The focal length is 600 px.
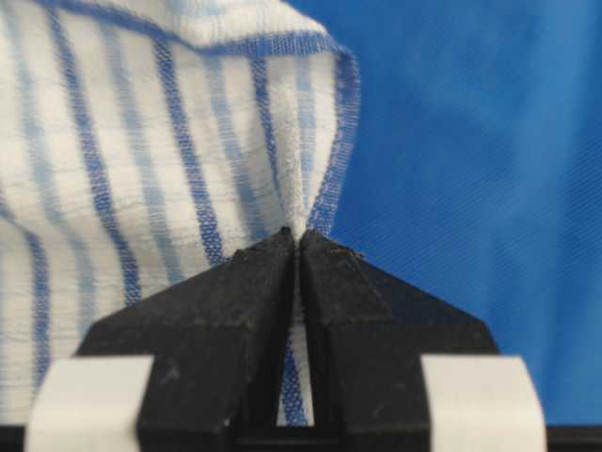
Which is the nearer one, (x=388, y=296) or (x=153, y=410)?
(x=153, y=410)

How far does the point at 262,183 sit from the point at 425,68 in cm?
6.8

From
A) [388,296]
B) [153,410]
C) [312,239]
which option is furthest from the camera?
[312,239]

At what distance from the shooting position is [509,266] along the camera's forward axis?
0.629 ft

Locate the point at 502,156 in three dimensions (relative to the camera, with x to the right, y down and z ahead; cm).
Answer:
(6.9, -2.1, 19.3)

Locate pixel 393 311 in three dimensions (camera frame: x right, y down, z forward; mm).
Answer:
(17, 15, 97)

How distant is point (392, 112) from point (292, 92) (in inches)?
1.63

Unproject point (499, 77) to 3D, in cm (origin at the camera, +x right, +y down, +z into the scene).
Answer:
(6.7, -4.6, 19.2)

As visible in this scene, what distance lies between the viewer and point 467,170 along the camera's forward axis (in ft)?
0.633

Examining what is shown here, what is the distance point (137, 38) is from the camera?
0.549 ft

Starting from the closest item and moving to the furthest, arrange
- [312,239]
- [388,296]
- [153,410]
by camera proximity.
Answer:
[153,410], [388,296], [312,239]

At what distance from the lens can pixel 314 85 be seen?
0.553 feet

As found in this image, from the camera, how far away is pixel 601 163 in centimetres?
19.2

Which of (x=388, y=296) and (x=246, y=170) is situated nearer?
(x=388, y=296)

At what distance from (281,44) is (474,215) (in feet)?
0.269

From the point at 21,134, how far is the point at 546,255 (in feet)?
0.533

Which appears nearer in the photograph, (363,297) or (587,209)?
(363,297)

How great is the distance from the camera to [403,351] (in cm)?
8.7

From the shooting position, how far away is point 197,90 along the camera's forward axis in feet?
0.556

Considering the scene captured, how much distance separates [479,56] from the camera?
0.628ft

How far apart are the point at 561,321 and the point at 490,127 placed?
0.217 feet

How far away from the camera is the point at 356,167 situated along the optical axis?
0.191m

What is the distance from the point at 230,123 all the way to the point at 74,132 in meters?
0.043
